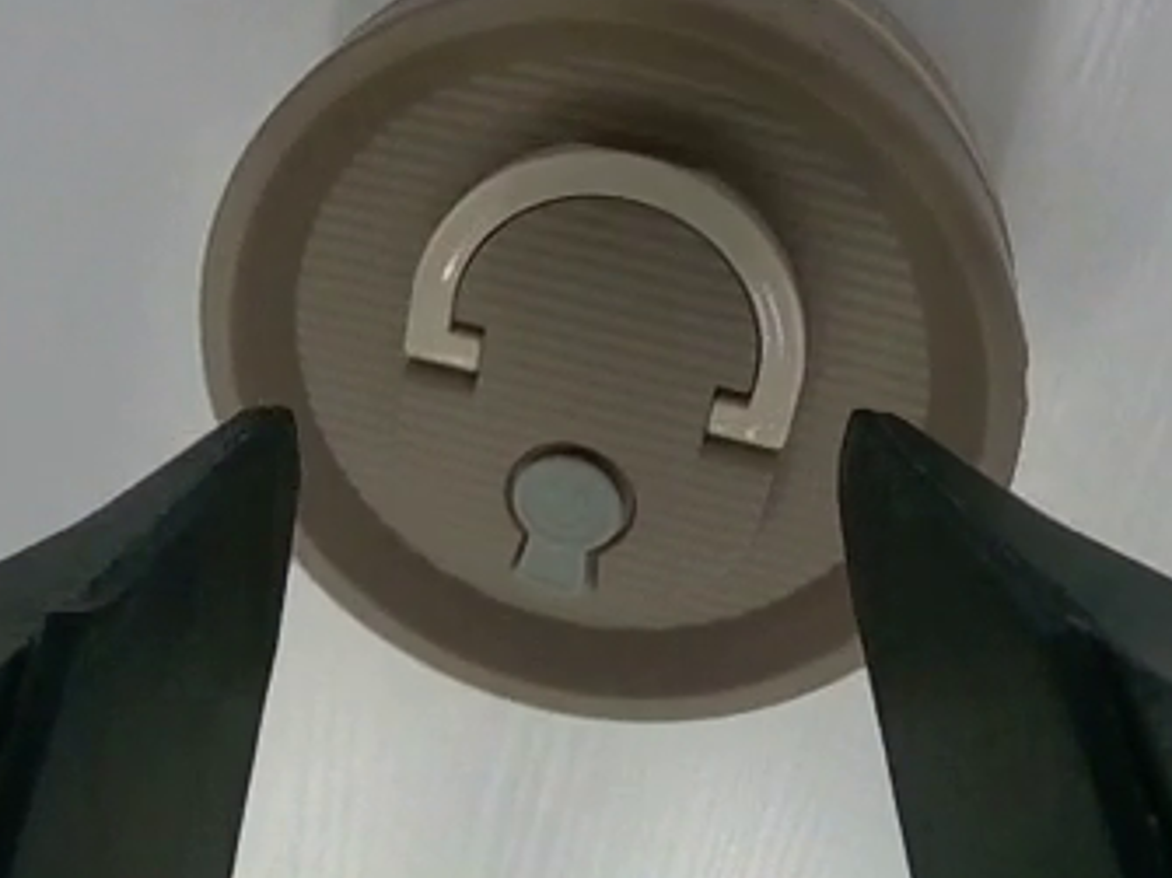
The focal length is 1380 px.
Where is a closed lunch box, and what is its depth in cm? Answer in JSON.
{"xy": [603, 113], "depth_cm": 17.6}
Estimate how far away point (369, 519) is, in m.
0.195
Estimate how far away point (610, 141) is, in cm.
17.7
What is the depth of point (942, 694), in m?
0.112
